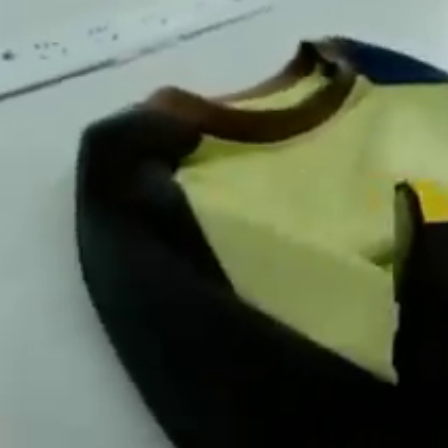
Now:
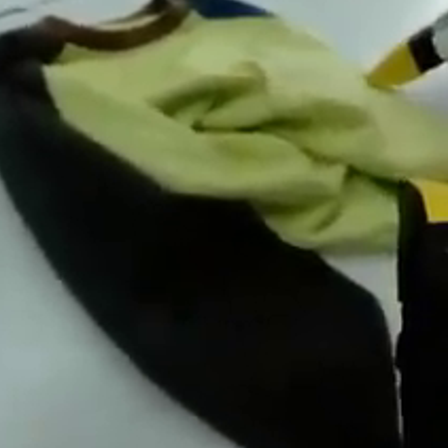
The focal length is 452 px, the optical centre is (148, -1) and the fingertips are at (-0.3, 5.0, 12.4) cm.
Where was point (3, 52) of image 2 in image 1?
[111, 152]
